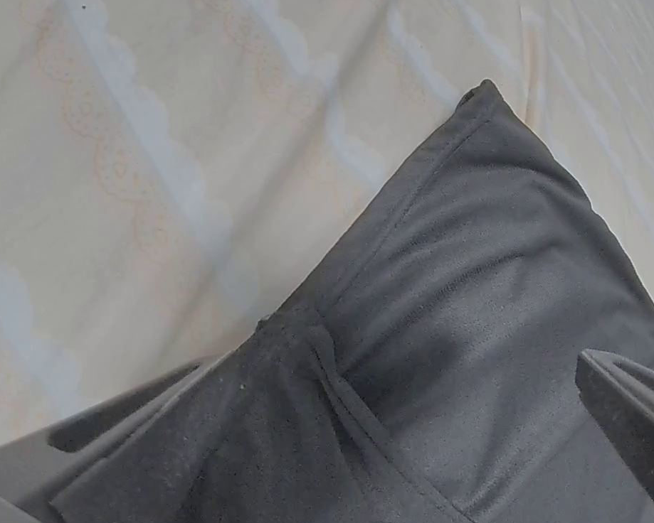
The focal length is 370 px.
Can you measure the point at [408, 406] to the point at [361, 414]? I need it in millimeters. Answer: 23 mm
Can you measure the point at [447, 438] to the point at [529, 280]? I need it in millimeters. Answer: 94 mm
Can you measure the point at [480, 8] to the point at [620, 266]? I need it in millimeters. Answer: 226 mm
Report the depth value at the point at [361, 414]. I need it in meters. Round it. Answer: 0.14 m
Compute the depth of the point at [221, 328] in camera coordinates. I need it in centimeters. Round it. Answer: 14 cm
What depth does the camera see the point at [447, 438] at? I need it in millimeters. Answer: 157 mm
